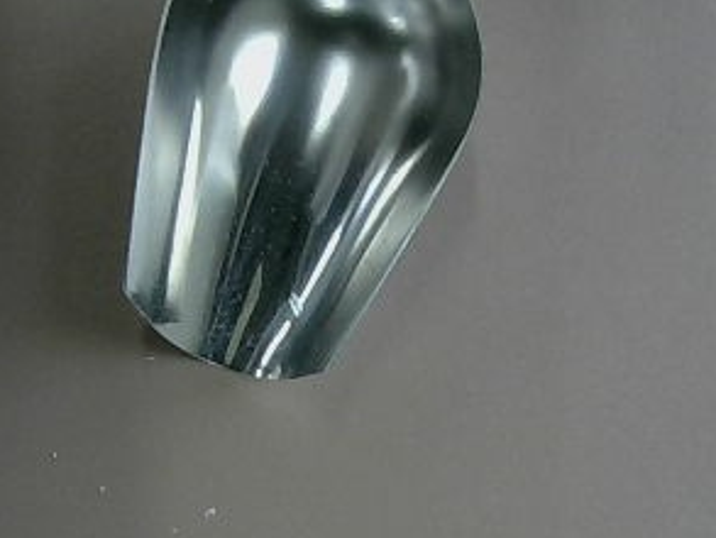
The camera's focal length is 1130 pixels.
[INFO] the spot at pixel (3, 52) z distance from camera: 38cm.
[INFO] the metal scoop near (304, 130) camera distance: 36cm.
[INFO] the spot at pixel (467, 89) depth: 34cm.
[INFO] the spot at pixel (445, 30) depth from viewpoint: 34cm.
